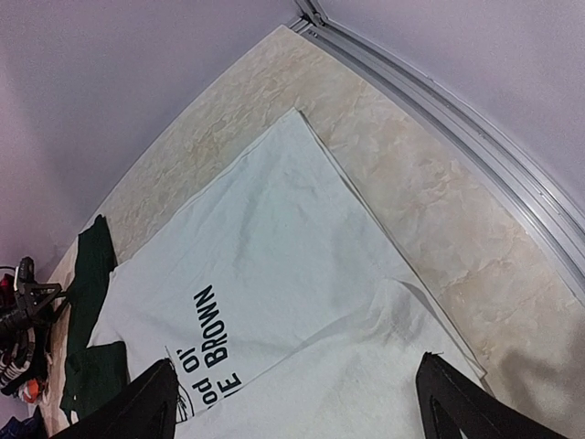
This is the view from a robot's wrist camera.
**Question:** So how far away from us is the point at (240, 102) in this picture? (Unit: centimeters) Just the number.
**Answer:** 43.6

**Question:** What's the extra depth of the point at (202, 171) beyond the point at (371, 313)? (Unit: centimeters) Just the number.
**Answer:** 19.3

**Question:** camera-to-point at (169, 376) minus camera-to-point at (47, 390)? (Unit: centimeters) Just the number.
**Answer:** -39.6

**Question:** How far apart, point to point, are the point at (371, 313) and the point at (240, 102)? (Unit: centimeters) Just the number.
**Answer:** 35.0

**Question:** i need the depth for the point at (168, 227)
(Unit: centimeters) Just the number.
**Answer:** 40.4

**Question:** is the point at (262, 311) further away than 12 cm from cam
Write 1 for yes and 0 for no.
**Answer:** 1

